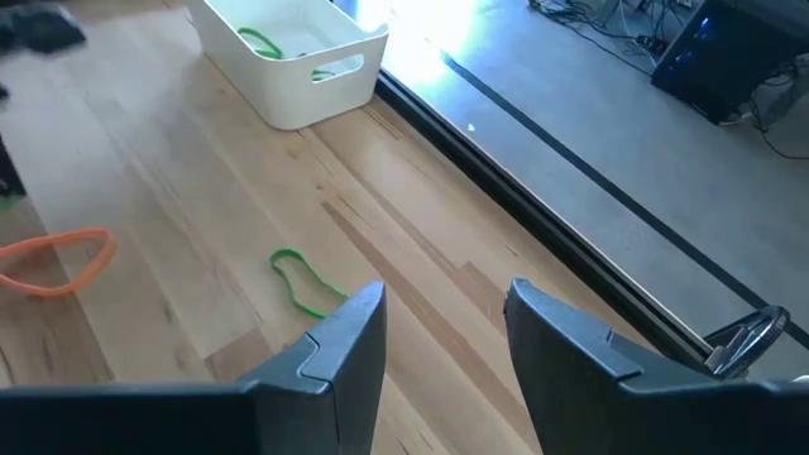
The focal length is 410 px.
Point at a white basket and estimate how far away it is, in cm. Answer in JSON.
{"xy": [310, 29], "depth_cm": 49.4}
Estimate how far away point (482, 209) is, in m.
0.384
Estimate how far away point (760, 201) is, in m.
1.892
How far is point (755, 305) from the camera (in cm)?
150.5
